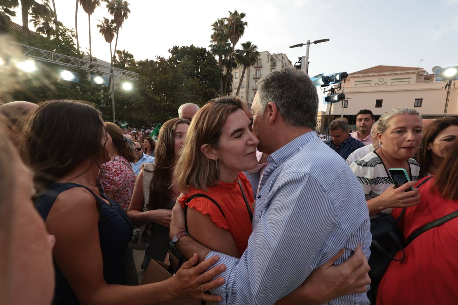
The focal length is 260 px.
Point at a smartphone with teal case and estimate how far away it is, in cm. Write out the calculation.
Pixel: (399, 177)
Endpoints: (390, 168), (412, 190)
Span in the image = sqrt((412 - 390)**2 + (190 - 168)**2) = 31 px
Actual span ~ 14.1 cm
Distance from the camera = focal length * actual span / span in the image = 260 * 14.1 / 31 = 118.3 cm
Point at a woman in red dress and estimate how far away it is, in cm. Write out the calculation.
Pixel: (218, 176)
Endpoints: (218, 98), (218, 250)
Span in the image = 250 - 98 = 152 px
Actual span ~ 61.5 cm
Distance from the camera = focal length * actual span / span in the image = 260 * 61.5 / 152 = 105.2 cm
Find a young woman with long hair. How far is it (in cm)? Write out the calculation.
Pixel: (159, 189)
Endpoints: (145, 269), (172, 118)
Span in the image = sqrt((172 - 145)**2 + (269 - 118)**2) = 153 px
Actual span ~ 87.8 cm
Distance from the camera = focal length * actual span / span in the image = 260 * 87.8 / 153 = 149.2 cm
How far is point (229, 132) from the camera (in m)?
1.039
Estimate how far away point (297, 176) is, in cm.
76.6
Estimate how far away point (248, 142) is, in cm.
103.6
